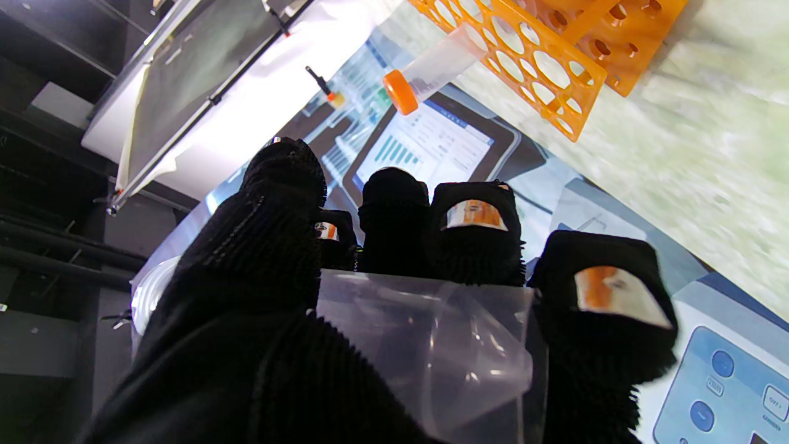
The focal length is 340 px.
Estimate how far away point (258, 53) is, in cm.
130.3
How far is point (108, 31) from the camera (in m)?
3.653
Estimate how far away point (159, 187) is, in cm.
456.8
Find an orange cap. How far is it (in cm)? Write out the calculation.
Location: (396, 84)
Endpoints: (389, 72), (411, 111)
Size in the image = √((411 - 389)² + (111 - 72)²) = 45 px
Real size ≈ 3.3 cm
Depth = focal length × real size / size in the image = 340 × 3.3 / 45 = 24.9 cm
